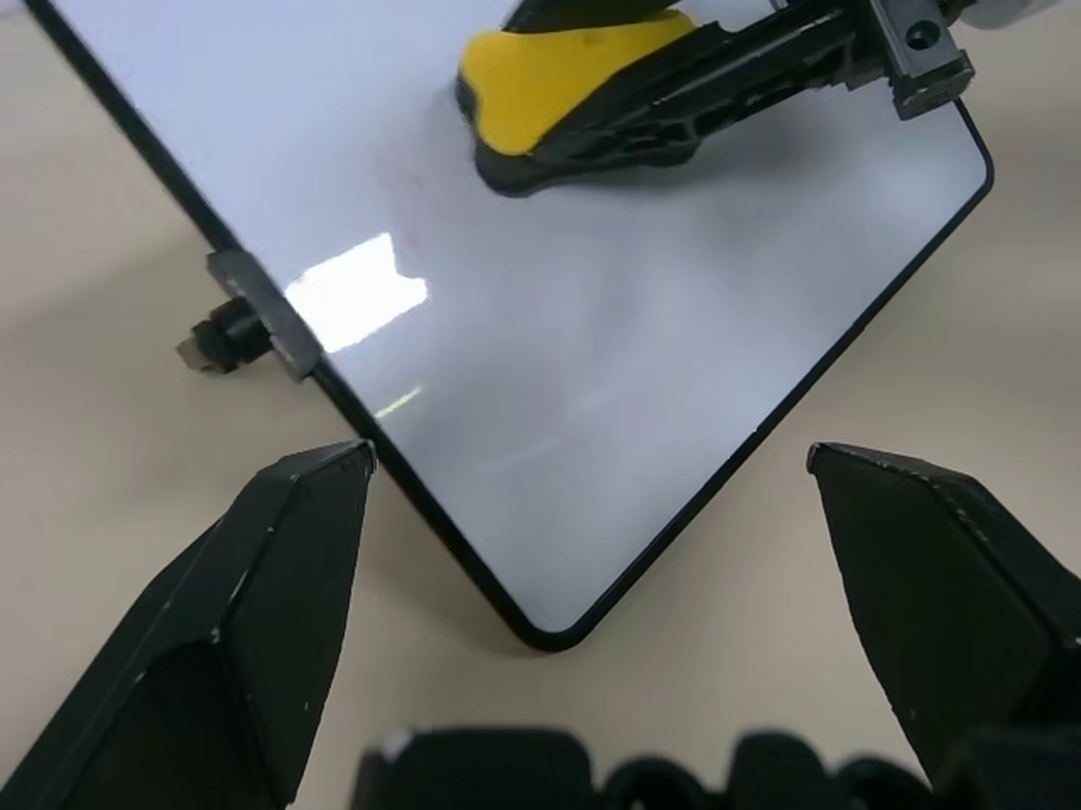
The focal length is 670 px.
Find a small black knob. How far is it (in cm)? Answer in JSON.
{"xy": [211, 338], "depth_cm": 12.5}
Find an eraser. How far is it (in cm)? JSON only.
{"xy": [566, 76], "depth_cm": 16.0}
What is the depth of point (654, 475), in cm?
17.2
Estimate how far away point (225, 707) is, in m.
0.061
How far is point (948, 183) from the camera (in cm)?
23.7
